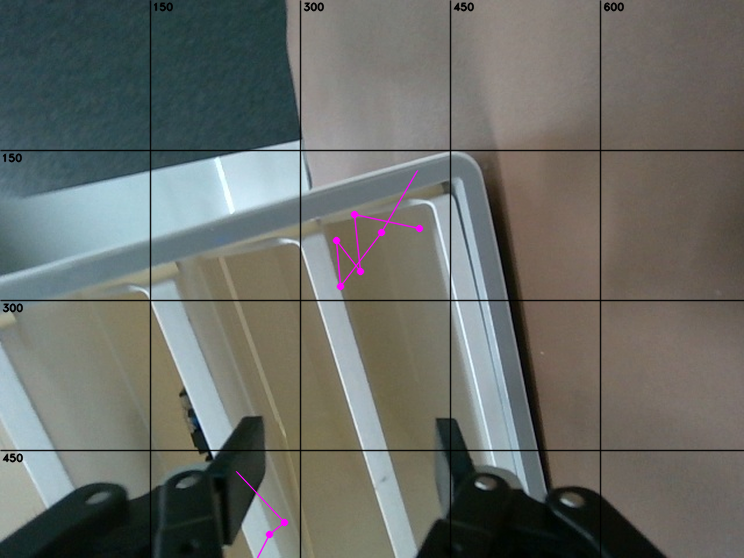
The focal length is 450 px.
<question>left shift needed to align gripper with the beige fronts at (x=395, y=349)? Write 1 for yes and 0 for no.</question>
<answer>0</answer>
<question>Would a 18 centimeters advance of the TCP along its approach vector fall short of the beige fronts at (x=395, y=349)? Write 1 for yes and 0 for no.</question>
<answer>0</answer>
